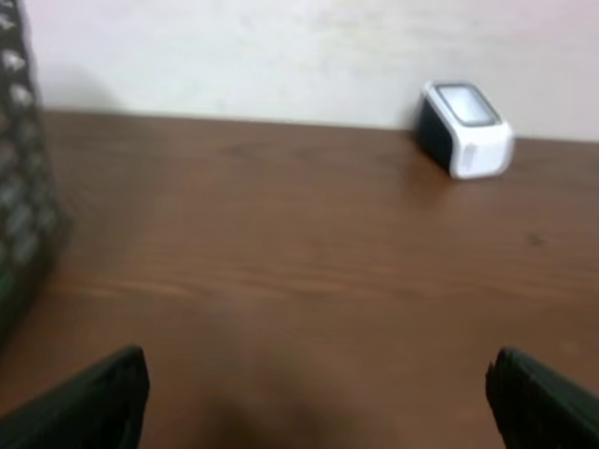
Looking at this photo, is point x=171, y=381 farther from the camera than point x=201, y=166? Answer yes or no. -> No.
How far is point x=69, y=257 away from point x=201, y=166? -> About 7.3 inches.
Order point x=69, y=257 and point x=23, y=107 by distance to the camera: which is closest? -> Point x=23, y=107.
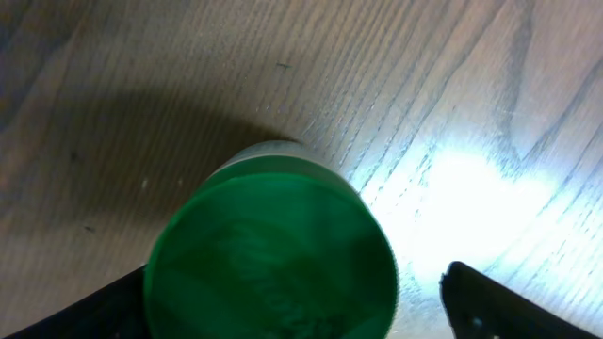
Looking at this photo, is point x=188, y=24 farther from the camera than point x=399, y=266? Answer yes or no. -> No.
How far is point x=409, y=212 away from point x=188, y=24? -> About 5.7 inches.
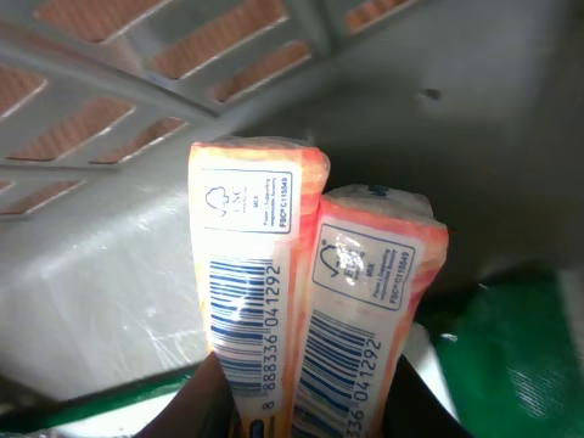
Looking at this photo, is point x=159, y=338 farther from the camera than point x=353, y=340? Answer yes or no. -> Yes.
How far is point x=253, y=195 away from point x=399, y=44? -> About 2.8 inches.
